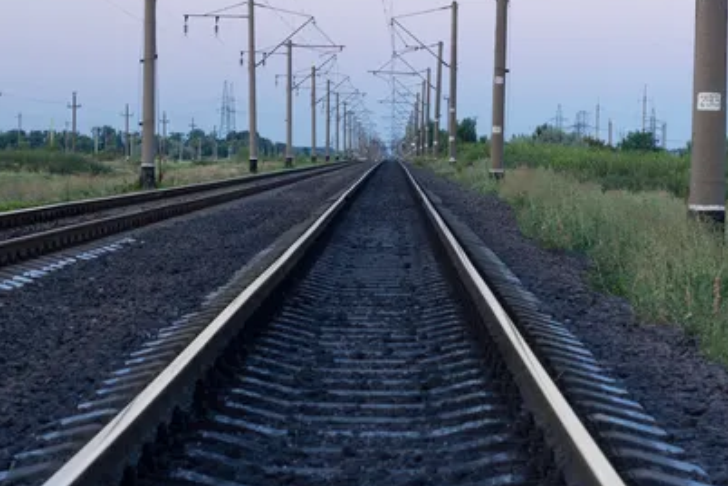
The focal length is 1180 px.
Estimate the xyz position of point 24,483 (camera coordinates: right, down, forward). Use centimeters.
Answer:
(-127, 90, 442)

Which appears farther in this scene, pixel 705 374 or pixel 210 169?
pixel 210 169

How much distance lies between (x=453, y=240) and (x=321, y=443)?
29.9 ft

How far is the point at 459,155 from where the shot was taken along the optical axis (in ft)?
249

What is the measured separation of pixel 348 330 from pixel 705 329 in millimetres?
2616

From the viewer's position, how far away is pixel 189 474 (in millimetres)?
4616

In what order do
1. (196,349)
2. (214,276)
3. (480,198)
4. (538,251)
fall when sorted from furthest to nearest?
(480,198) > (538,251) > (214,276) > (196,349)

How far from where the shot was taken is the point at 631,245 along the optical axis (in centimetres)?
1381

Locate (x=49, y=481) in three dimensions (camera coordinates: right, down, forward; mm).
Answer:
(-1073, 813, 4036)

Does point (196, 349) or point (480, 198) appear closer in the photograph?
point (196, 349)

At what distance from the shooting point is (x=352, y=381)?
6731 millimetres

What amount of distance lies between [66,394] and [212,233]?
1169cm

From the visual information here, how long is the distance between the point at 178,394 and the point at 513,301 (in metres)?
4.39

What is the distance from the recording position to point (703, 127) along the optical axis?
1216cm

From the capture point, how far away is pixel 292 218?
21.9 m

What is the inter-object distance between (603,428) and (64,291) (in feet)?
22.9

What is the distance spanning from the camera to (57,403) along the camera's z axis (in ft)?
20.3

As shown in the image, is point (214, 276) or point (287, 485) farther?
point (214, 276)

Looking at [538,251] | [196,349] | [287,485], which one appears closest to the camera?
[287,485]

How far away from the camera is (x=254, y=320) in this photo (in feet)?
26.8

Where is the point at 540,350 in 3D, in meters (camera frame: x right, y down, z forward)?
(1.03, 0.63, 6.89)

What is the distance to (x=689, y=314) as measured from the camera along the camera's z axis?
9.15 meters

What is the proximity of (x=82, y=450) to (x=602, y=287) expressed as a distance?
8.32 m
